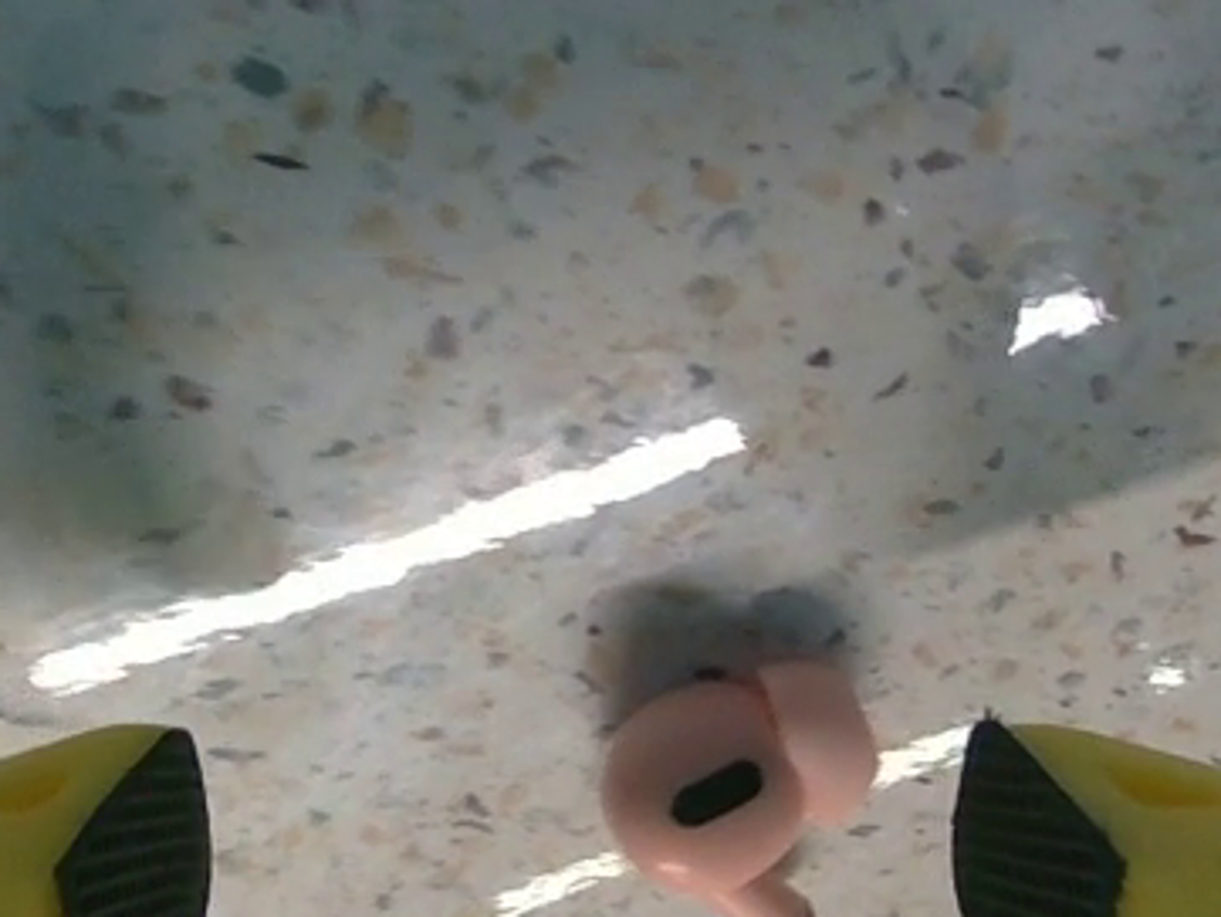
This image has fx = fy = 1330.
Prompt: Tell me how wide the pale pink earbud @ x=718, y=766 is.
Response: 1.9 centimeters.

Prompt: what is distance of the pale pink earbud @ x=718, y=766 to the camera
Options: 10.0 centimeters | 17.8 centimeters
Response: 10.0 centimeters

